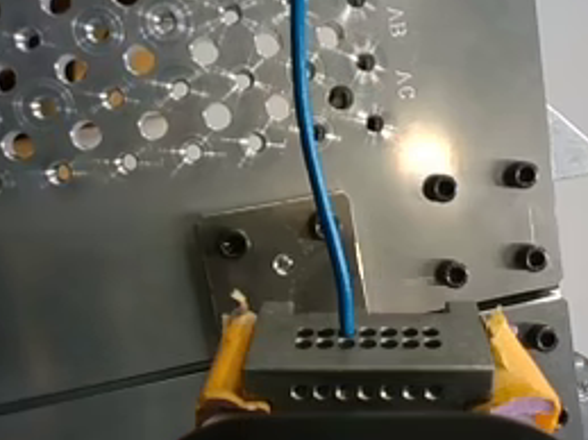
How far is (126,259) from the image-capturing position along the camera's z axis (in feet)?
0.73

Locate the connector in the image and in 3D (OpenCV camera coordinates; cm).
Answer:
(368, 354), at (1.2, 2.2, 11.0)

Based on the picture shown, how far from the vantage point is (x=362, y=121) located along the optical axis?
227mm

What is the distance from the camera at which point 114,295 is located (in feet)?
0.73

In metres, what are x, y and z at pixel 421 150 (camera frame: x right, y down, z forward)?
(0.043, -0.024, 0.231)

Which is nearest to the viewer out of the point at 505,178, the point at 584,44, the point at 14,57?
the point at 14,57

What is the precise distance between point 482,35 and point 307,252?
0.09 m

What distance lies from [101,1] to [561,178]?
0.558 feet

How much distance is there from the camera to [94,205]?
22.0 centimetres

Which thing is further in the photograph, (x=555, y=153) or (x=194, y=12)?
(x=555, y=153)

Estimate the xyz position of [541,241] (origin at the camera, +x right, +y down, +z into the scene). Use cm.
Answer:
(8.9, 0.8, 23.8)

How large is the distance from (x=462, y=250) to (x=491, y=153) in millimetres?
36

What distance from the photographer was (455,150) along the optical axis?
0.23 meters

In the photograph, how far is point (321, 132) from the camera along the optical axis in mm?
226

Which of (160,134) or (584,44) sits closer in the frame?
(160,134)

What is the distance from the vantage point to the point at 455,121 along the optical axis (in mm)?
231

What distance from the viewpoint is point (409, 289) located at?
235 millimetres

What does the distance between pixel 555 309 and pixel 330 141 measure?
102 mm
